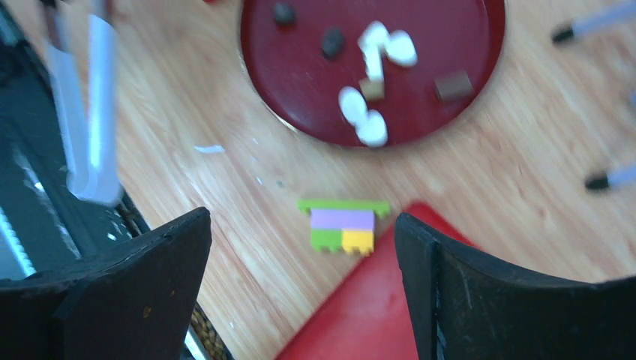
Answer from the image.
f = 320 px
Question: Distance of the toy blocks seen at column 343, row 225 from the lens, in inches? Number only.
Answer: 13.0

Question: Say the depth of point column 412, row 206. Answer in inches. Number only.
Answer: 14.0

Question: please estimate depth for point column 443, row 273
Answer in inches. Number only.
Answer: 3.6

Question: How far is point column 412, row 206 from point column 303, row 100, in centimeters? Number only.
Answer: 17.2

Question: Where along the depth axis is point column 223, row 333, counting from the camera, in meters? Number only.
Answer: 0.357

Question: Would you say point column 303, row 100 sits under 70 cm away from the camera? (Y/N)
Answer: Y

